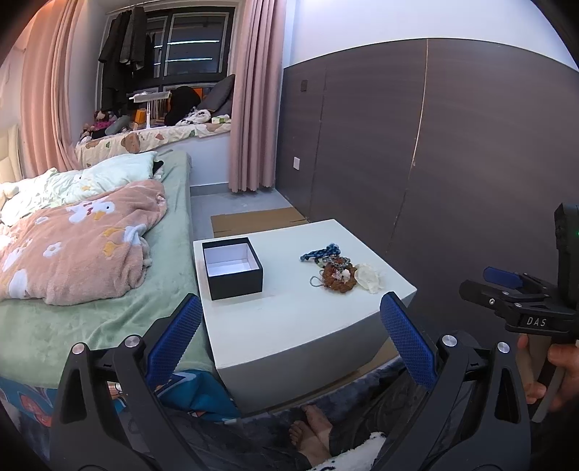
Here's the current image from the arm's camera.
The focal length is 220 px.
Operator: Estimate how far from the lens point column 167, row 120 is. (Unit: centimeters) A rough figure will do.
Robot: The depth is 166 cm.
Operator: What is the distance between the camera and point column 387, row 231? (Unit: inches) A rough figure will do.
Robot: That's 38 in.
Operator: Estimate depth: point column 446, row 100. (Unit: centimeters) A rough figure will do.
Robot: Depth: 55 cm.
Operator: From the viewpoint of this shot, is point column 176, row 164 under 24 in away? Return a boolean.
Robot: False
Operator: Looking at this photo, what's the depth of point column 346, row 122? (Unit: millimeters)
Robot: The camera is 1101 mm from point column 346, row 122.
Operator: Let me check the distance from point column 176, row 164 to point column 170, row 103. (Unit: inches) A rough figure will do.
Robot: roughly 42 in
